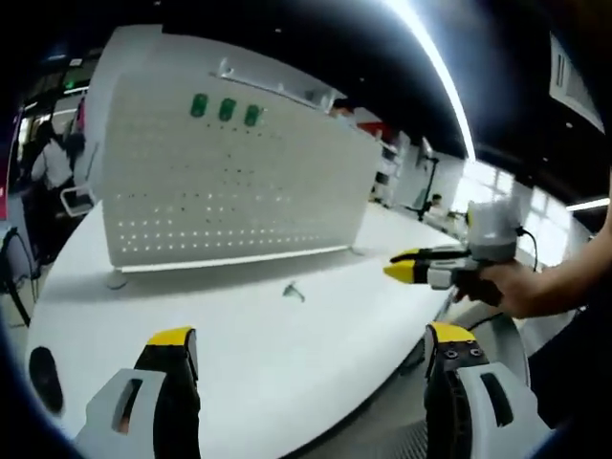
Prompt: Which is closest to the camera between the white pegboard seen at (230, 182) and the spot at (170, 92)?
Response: spot at (170, 92)

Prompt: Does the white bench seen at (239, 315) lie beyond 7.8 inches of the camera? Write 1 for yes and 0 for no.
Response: 1

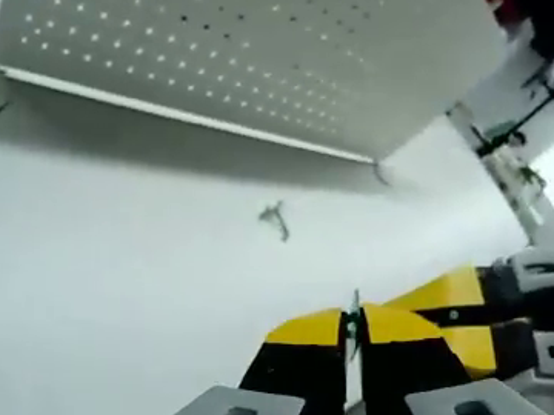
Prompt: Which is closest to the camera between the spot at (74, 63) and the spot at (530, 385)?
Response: spot at (530, 385)

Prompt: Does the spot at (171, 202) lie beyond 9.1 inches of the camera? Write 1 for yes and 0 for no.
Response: 1

